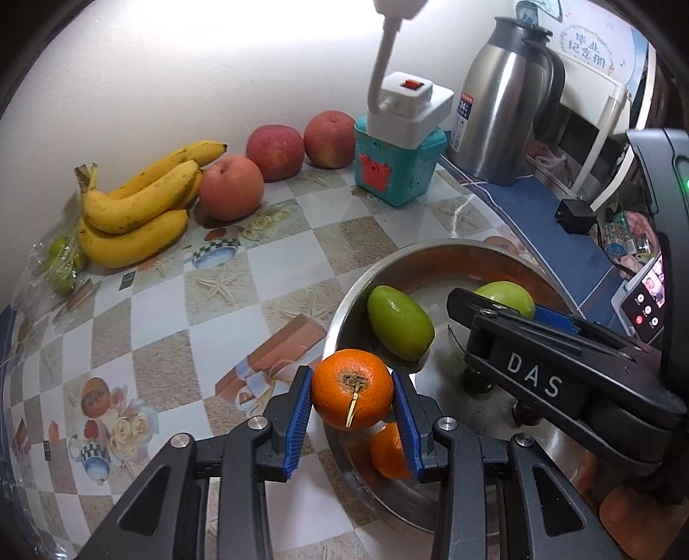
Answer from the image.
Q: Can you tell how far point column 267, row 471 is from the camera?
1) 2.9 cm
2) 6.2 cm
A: 2) 6.2 cm
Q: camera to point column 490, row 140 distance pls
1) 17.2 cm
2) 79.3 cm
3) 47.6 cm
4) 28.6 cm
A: 4) 28.6 cm
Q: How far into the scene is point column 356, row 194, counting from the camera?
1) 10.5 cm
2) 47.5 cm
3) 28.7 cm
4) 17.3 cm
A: 3) 28.7 cm
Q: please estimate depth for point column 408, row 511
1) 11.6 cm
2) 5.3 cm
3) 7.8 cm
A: 1) 11.6 cm
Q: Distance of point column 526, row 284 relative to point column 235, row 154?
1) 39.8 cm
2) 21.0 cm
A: 1) 39.8 cm
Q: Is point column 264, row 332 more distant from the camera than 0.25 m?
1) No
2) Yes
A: 1) No
